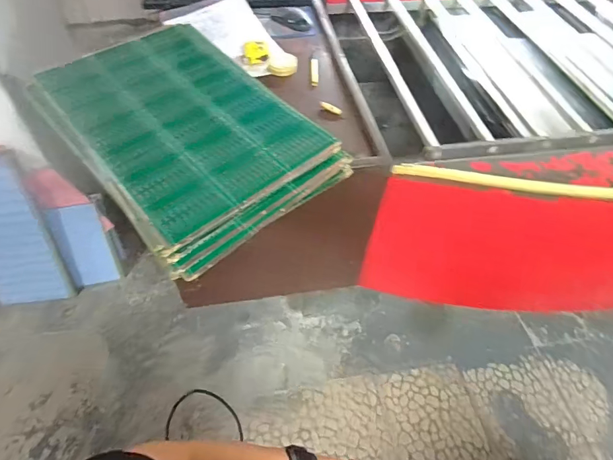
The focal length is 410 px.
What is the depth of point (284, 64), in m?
0.94
